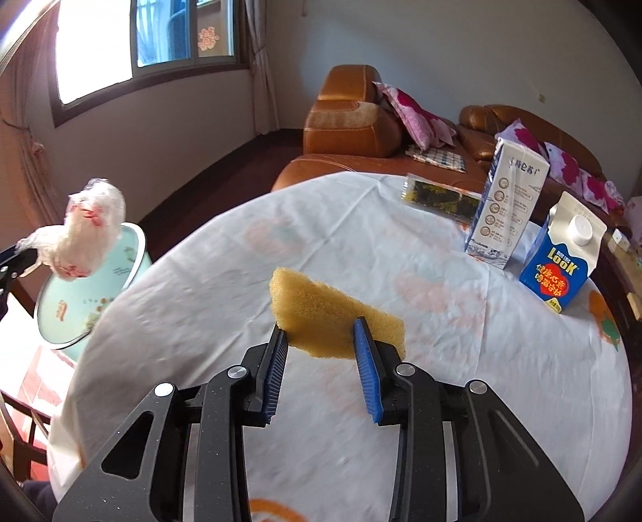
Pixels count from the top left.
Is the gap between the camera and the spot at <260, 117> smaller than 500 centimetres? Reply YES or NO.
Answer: YES.
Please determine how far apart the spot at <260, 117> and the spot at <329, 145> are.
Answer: Roughly 154.9 centimetres.
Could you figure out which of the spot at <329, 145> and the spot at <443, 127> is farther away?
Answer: The spot at <443, 127>.
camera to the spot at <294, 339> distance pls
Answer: Roughly 11.2 centimetres.
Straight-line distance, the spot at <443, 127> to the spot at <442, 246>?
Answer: Roughly 166.4 centimetres.
